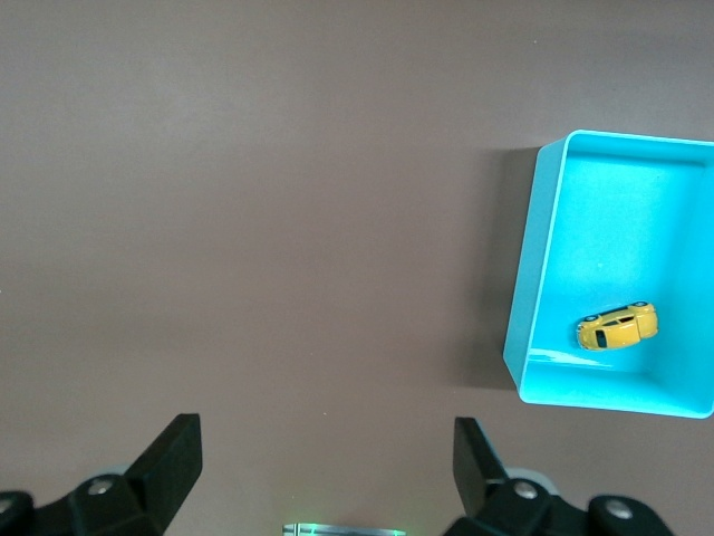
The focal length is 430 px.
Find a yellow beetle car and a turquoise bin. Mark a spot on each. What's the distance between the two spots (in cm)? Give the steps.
Yellow beetle car: at (618, 328), depth ~ 57.3 cm
Turquoise bin: at (618, 235), depth ~ 57.7 cm
Offset in the image plane ~ 12.6 cm
Depth offset = 57.7 - 57.3 = 0.4 cm
Straight-line distance = sqrt(offset in the image plane**2 + depth offset**2) = sqrt(12.6**2 + 0.4**2) = 12.6 cm
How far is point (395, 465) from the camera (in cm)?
65.7
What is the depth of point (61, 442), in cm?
65.9
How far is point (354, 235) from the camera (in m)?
0.587
